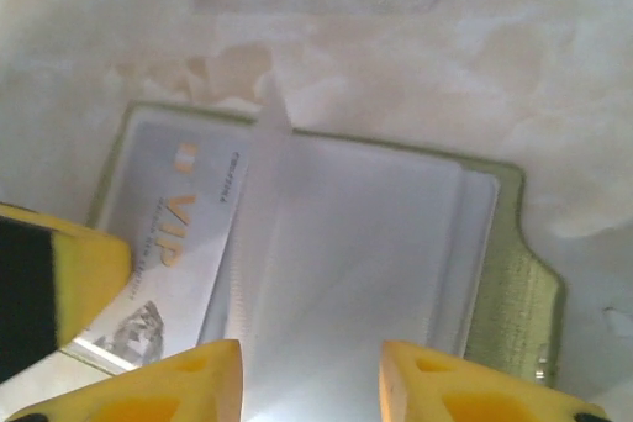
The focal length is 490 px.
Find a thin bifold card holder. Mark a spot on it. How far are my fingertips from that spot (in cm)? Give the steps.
Where the fingertips would meet: pixel (312, 365), depth ≈ 9.3 cm
Thin bifold card holder: pixel (310, 247), depth ≈ 16.8 cm
Forward = object depth - fingertip depth = 16.8 - 9.3 = 7.5 cm
Right of the fingertips ≈ 0.0 cm
Down from the fingertips ≈ -1.3 cm
Straight-line distance = √(forward² + right² + down²) = √(7.5² + 0.0² + (-1.3)²) = 7.6 cm
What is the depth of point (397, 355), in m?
0.082
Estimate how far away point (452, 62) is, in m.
0.168
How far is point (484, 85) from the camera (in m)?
0.162
